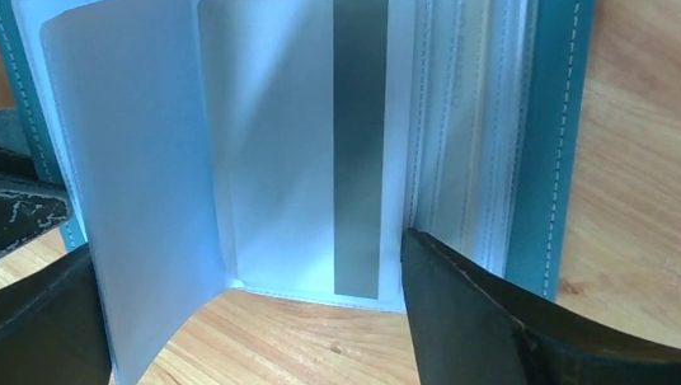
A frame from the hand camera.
camera to the spot at 343,154 distance pls
Roughly 14.7 centimeters.
Estimate how far the spot at 74,319 lies from the spot at 322,184 in the physical scene.
Roughly 7.4 centimeters.
I'd like to know the distance between the spot at 441,128 and the spot at 343,154.
Roughly 2.6 centimeters.
How far off is the spot at 322,184 from whoever took this picture?
Roughly 15.2 centimeters.
Okay, the spot at 74,319 versus the spot at 3,78: which one's closer to the camera?
The spot at 74,319.
Range to the spot at 522,38?
Roughly 13.3 centimeters.
how far is the spot at 3,78 from the spot at 294,283 in real life
Roughly 11.7 centimeters.
